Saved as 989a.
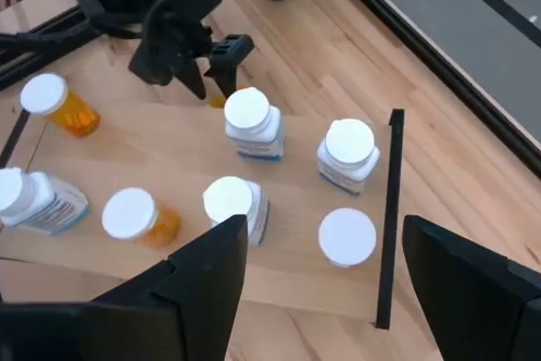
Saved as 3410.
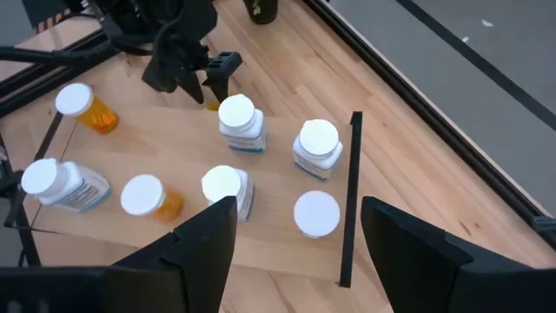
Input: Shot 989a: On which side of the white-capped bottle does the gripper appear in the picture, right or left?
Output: Right
